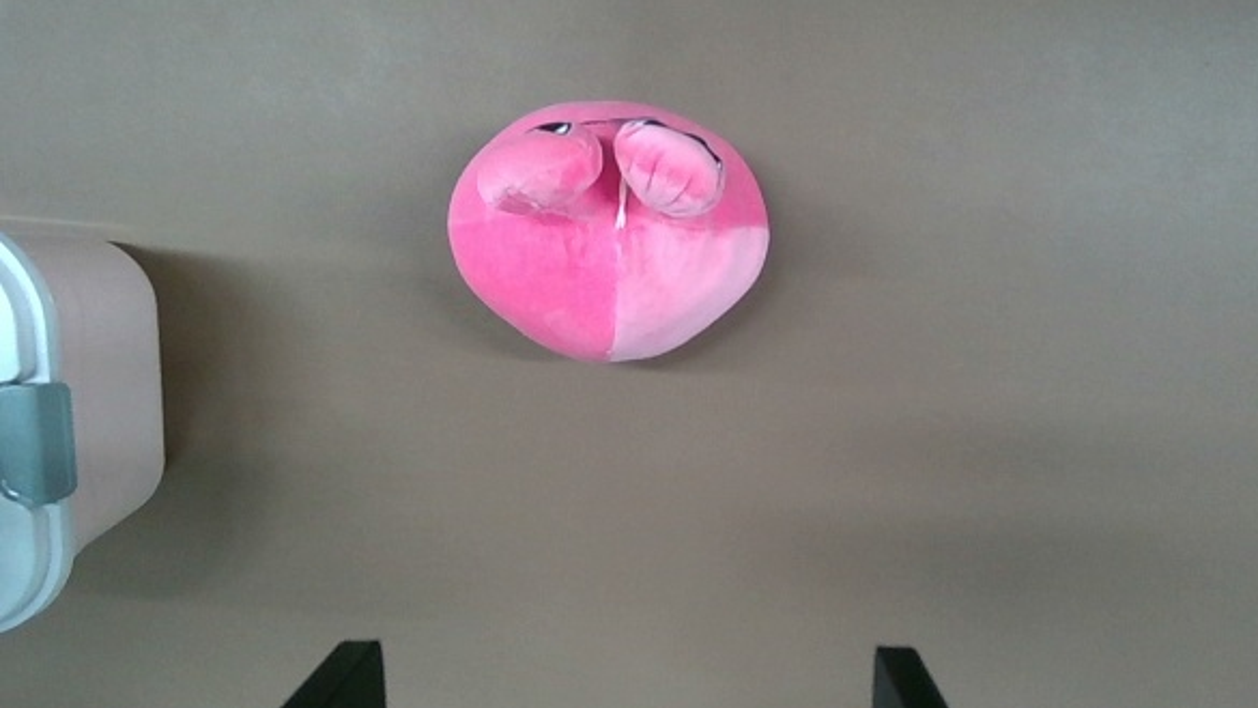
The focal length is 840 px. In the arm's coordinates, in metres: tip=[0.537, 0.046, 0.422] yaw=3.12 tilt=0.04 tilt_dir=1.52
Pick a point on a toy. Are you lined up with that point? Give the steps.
Toy: at (613, 244)
Where the gripper would land: (672, 353)
Offset right in the picture ≈ -0.027 m
Offset up in the picture ≈ 0.078 m
Picture right, in the arm's axes = (cos(yaw), sin(yaw)) = (cos(3.12), sin(3.12)) = (-1.000, 0.022)
Picture up, in the arm's axes = (-sin(yaw), cos(yaw)) = (-0.022, -1.000)
Move = offset right × picture right + offset up × picture up = -0.027 × (-1.000, 0.022) + 0.078 × (-0.022, -1.000) = (0.025, -0.079) m
Goal = tip + move = (0.537, 0.046) + (0.025, -0.079) = (0.562, -0.033) m
Length of the move = √(0.025² + (-0.079)²) = 0.083 m
Lined up (within 0.02 m)? 0.083 ≥ 0.02, so no
